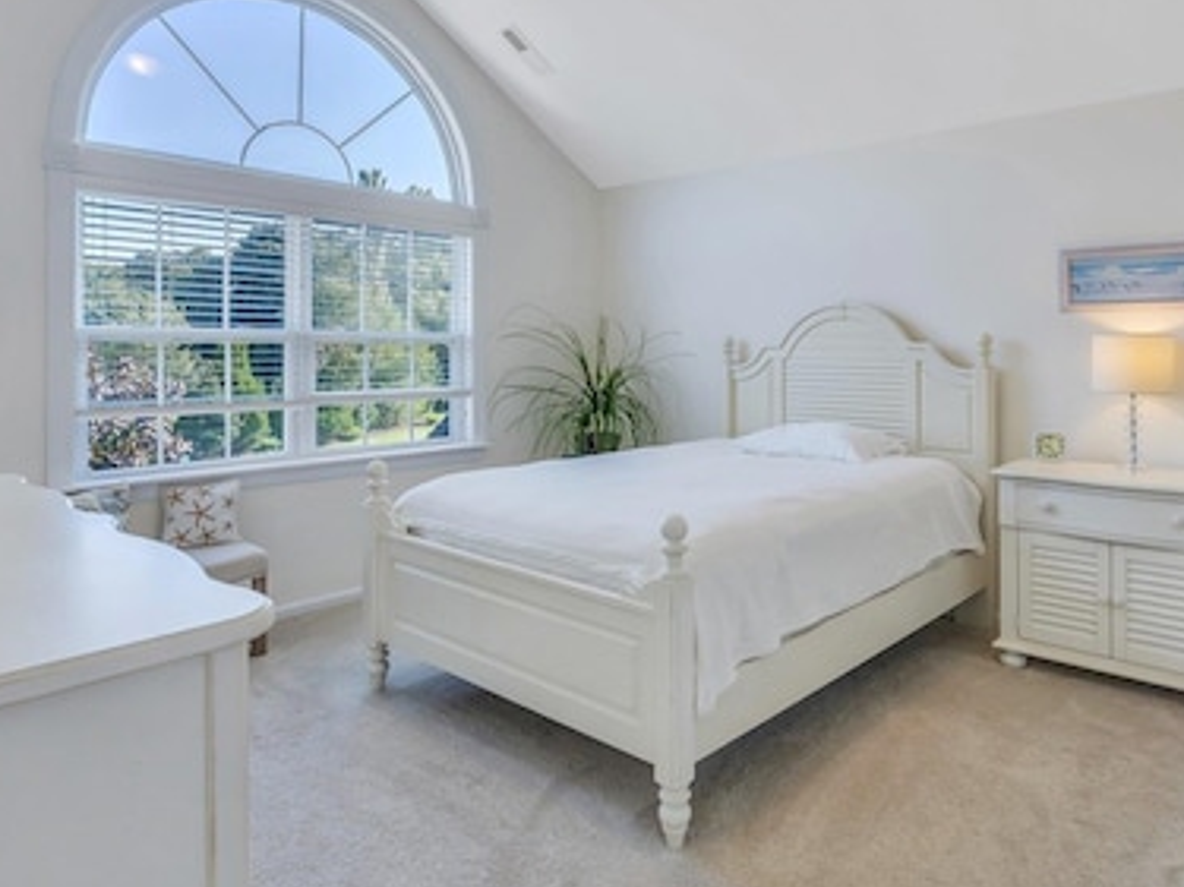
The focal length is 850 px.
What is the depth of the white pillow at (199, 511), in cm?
358.2
